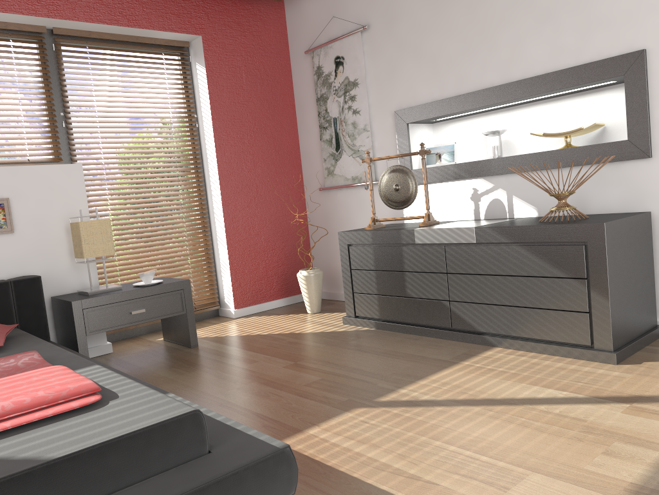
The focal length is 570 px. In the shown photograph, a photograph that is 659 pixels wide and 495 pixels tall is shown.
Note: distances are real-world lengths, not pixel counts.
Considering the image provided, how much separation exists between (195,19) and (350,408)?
3.15 meters

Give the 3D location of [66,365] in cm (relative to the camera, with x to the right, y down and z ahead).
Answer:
(-99, 44, 215)

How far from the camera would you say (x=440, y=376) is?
251 centimetres

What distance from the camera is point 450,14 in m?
3.49

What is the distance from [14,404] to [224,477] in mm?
656

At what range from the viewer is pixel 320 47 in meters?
4.36

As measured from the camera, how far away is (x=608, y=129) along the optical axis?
3117 mm

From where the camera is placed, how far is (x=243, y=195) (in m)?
4.40

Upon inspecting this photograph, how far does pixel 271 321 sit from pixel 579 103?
7.94 feet

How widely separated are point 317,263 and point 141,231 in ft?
4.79

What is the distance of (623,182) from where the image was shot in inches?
112

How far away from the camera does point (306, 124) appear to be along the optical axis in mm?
4651

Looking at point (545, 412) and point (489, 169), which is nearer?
point (545, 412)

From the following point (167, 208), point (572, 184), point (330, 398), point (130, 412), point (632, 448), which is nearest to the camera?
point (130, 412)

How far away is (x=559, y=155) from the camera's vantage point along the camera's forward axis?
3.07 meters

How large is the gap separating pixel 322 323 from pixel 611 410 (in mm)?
2130

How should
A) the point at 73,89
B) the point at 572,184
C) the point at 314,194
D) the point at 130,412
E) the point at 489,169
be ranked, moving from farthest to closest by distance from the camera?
the point at 314,194, the point at 73,89, the point at 489,169, the point at 572,184, the point at 130,412

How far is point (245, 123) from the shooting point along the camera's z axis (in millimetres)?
4413

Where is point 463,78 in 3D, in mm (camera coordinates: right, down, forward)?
(814, -1026, 3479)

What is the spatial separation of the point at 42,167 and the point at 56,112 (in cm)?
53

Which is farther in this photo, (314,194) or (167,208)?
(314,194)

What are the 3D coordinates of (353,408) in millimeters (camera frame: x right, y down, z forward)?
(95, 633, 2240)

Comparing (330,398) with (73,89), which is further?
(73,89)
